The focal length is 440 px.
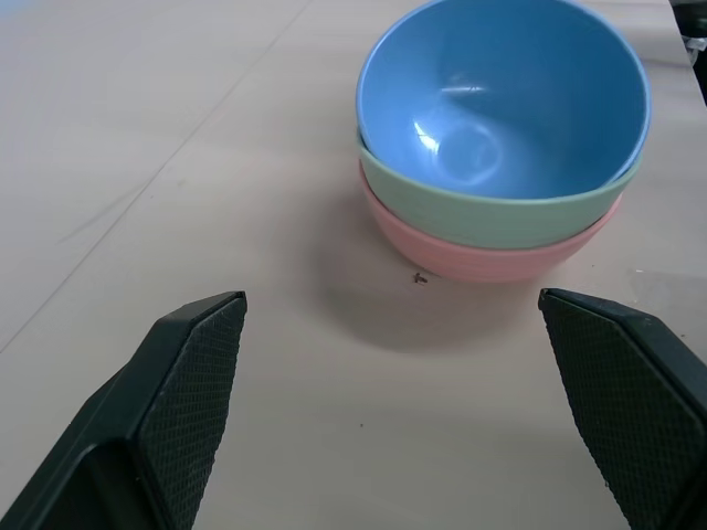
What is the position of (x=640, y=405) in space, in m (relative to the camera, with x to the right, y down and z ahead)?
(0.045, 0.022, 0.067)

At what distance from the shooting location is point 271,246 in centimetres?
26.1

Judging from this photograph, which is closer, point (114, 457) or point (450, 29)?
point (114, 457)

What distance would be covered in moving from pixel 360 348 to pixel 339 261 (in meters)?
0.06

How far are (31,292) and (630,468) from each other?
0.30 m

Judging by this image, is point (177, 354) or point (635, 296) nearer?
point (177, 354)

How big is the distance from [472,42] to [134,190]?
24.2 cm

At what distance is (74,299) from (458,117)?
25.2 centimetres

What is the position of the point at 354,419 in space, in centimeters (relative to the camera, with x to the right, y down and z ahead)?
(0.0, 6.8, 19.4)

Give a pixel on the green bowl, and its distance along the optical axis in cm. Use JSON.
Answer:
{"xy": [486, 213], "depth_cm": 17.0}

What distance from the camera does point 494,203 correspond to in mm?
165

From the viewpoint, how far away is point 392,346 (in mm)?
214

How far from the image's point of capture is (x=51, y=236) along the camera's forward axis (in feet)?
0.94

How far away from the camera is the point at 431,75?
0.25m

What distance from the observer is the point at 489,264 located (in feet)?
0.62

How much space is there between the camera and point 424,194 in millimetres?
176

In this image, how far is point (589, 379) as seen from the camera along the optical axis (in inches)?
3.21

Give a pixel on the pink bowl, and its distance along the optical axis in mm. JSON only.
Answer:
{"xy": [486, 260], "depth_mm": 187}

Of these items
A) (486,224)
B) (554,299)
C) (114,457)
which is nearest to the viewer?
(114,457)
